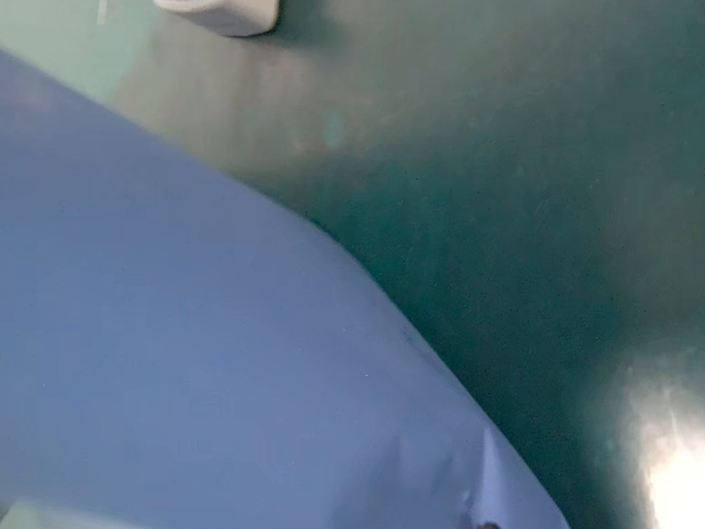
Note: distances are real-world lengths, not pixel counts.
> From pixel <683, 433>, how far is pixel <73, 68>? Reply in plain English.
roughly 40.0 cm
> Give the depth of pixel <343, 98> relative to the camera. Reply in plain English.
20.0 cm.
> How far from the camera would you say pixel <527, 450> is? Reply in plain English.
Approximately 15.1 cm.
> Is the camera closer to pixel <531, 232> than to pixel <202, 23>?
Yes.
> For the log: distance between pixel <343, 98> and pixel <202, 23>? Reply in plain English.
Roughly 7.7 cm in a straight line.
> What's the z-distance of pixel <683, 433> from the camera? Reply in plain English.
11.6 cm, roughly.
